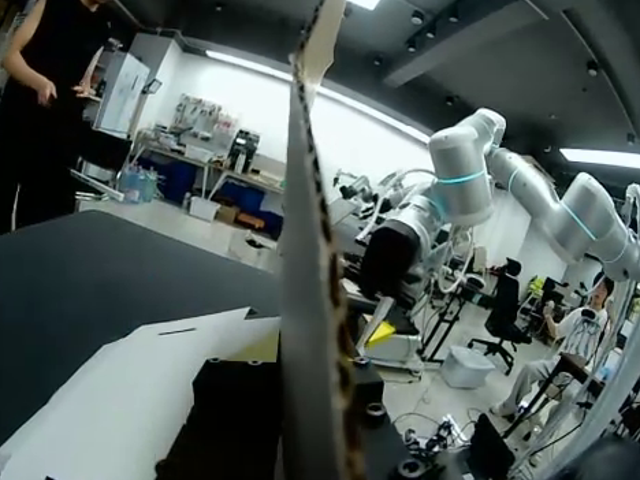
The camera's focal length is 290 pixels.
point <216, 89> camera depth (m): 4.28
point <508, 367> camera depth (m): 2.60
point <350, 137> camera depth (m): 4.72
point <476, 205> camera depth (m): 0.48
point <166, 215> camera depth (m): 3.29
point <491, 257> camera depth (m): 5.11
distance from camera to point <203, 144> (m): 4.37
